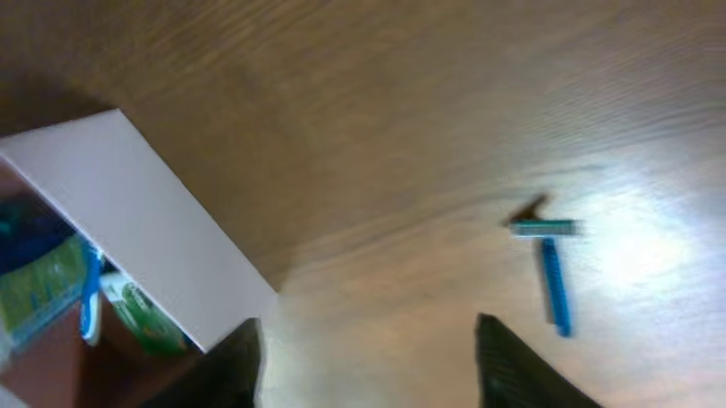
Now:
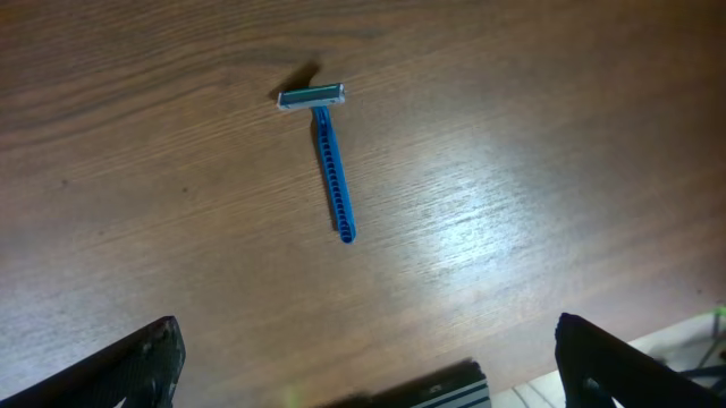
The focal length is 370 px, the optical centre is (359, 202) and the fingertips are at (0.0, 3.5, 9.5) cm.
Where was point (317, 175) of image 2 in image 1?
[537, 283]
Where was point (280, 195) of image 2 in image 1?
[504, 298]
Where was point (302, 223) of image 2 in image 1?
[520, 318]
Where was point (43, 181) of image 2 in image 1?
[329, 292]
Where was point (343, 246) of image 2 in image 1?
[556, 336]
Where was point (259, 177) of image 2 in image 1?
[486, 286]
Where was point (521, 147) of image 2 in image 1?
out of view
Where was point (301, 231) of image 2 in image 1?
[519, 323]
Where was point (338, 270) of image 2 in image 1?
[551, 353]
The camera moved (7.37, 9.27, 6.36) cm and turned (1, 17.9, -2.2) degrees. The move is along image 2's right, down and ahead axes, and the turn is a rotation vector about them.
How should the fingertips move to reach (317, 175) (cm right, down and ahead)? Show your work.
In image 1: (537, 283)
Lens distortion: small
Without the rotation = (537, 283) rotated by (-1, -17.9, 2.2) degrees = (407, 286)
Parallax in y = 286 − 175 = 111 px
Pixels from centre = 286 − 202 = 84 px
Depth = (focal length × move down − pixels from centre × move ahead) ÷ parallax = (370 × 9.27 − 84 × 6.36) ÷ 111 = (3429.9 − 534.24) ÷ 111 = 2895.66 ÷ 111 = 26.1 cm
Right of the camera = (x − centre x) × depth ÷ focal length = (317 − 359) × 26.1 ÷ 370 = -3.0 cm
Down from the camera = (y − centre y) × depth ÷ focal length = (175 − 202) × 26.1 ÷ 370 = -1.9 cm
From the fingertips = (right, down, depth) − fingertips = (-3.0, -1.9, 26.1) − (0.0, 3.5, 9.5) = (-3.0, -5.4, 16.6) cm
Is that point where the fingertips would close? no
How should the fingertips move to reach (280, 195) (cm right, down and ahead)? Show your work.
In image 1: (504, 298)
Lens distortion: small
Without the rotation = (504, 298) rotated by (-1, -17.9, 2.2) degrees = (378, 301)
Parallax in y = 301 − 195 = 106 px
Pixels from centre = 301 − 202 = 99 px
Depth = (focal length × move down − pixels from centre × move ahead) ÷ parallax = (370 × 9.27 − 99 × 6.36) ÷ 106 = (3429.9 − 629.64) ÷ 106 = 2800.26 ÷ 106 = 26.4 cm
Right of the camera = (x − centre x) × depth ÷ focal length = (280 − 359) × 26.4 ÷ 370 = -5.6 cm
Down from the camera = (y − centre y) × depth ÷ focal length = (195 − 202) × 26.4 ÷ 370 = -0.5 cm
From the fingertips = (right, down, depth) − fingertips = (-5.6, -0.5, 26.4) − (0.0, 3.5, 9.5) = (-5.6, -4.0, 16.9) cm
Is that point where the fingertips would close? no
